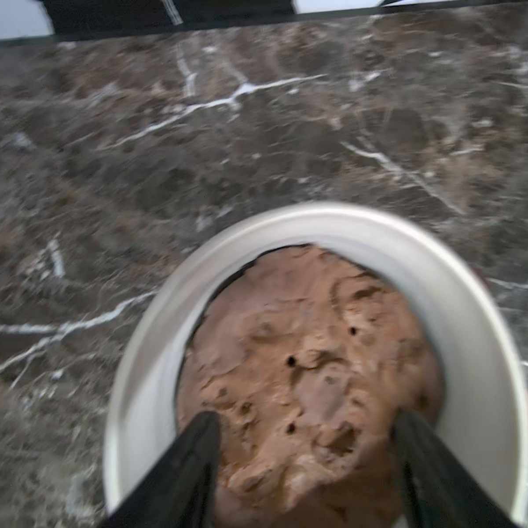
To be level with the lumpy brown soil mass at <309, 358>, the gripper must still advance 8.9 centimeters.
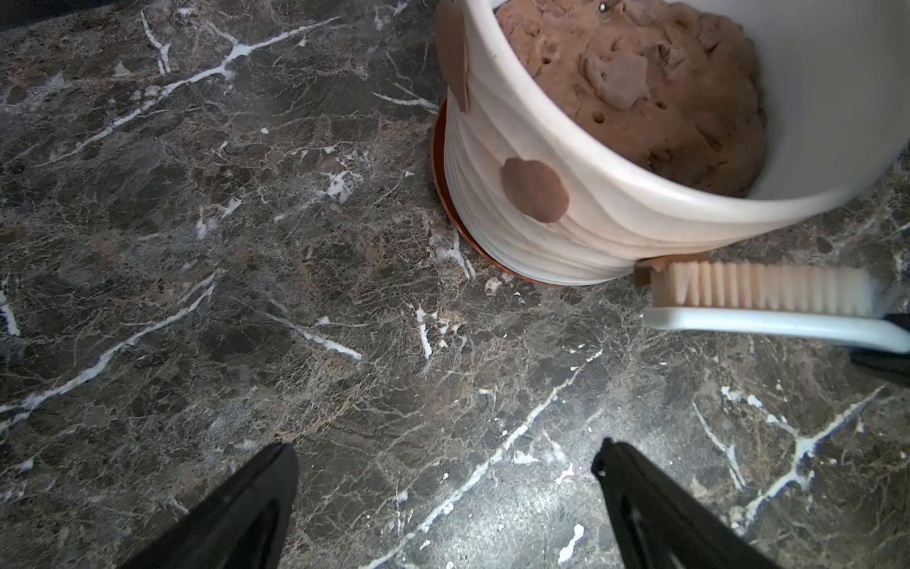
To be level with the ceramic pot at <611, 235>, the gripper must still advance 7.1 centimeters.
